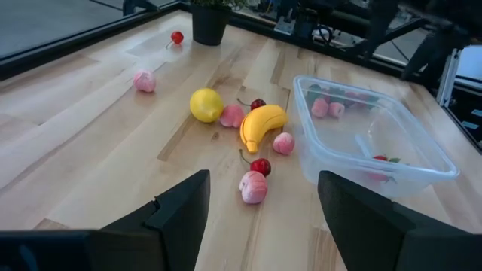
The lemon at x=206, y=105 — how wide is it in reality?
about 0.053 m
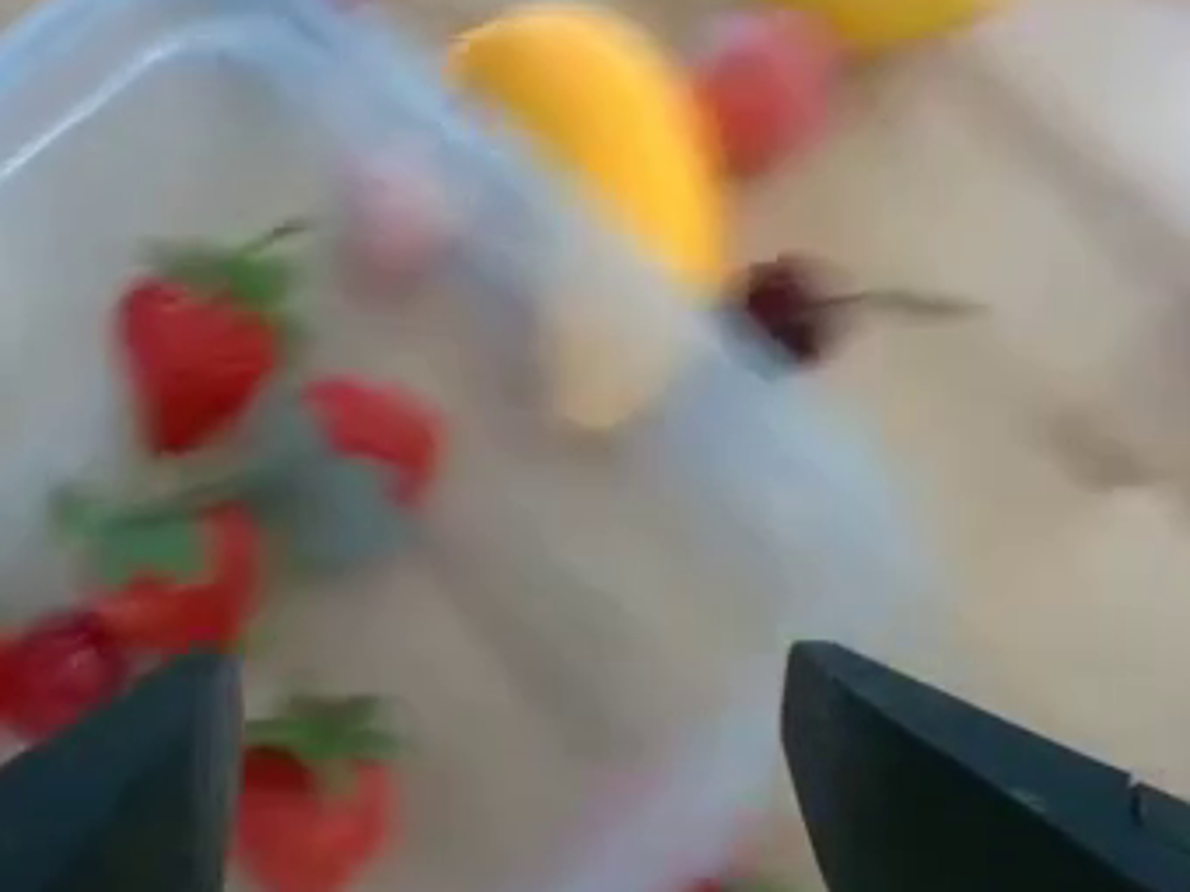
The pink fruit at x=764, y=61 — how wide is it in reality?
about 0.027 m
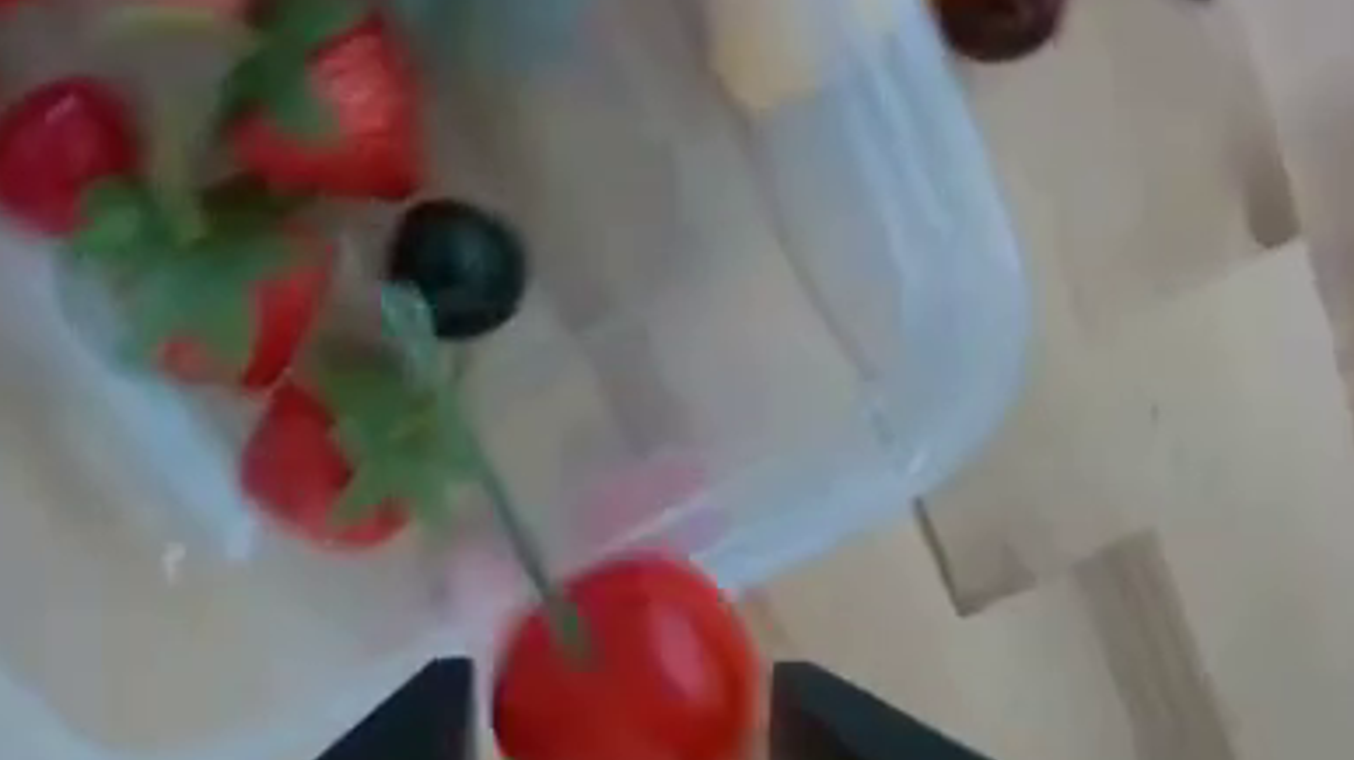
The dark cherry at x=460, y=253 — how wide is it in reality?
about 0.024 m
